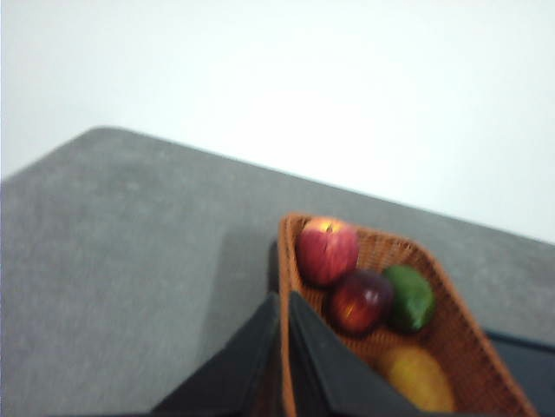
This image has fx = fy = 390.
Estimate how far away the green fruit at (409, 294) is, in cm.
43.1
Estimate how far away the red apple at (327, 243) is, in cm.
43.7
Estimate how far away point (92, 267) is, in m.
0.39
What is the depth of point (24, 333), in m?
0.30
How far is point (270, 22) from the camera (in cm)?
64.3
